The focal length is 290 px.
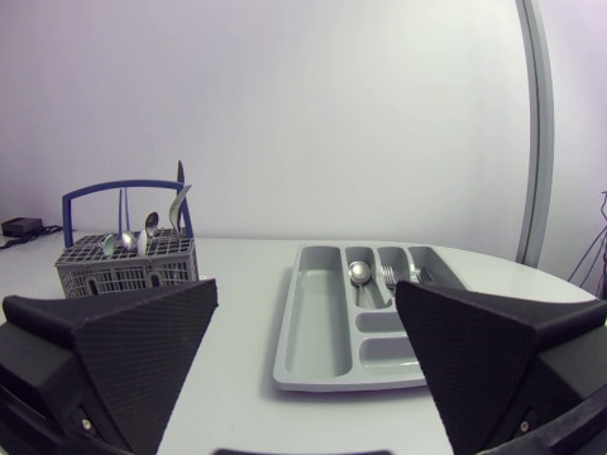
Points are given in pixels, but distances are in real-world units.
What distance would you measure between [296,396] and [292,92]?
0.71m

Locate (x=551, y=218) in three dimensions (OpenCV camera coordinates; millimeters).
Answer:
(898, -20, 753)

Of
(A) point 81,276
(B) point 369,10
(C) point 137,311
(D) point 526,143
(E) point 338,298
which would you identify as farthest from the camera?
(D) point 526,143

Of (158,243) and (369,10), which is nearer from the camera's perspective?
(158,243)

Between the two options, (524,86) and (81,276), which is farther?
(524,86)

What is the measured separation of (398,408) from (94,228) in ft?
3.52

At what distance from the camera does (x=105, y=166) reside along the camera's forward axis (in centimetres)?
79.4

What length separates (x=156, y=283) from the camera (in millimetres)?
360

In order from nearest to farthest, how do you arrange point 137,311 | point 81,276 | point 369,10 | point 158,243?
point 137,311 < point 81,276 < point 158,243 < point 369,10

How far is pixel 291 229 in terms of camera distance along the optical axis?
825 mm

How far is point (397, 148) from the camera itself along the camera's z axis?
2.463ft

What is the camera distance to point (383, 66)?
688 millimetres

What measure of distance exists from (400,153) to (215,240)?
57.9 cm

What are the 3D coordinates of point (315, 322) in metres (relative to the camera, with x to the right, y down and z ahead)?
(0.018, 0.144, 0.416)

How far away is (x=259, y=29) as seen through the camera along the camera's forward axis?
2.195 feet

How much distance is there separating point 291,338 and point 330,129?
22.69 inches

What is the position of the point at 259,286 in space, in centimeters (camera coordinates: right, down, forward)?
(-8.3, 11.3, 53.8)

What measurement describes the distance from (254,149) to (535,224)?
2.548 feet

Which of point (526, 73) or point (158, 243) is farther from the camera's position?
point (526, 73)

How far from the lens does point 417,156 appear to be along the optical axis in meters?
0.75

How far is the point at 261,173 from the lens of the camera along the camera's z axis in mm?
785

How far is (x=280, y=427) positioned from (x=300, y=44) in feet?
2.73

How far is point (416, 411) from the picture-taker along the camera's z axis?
23.8 centimetres
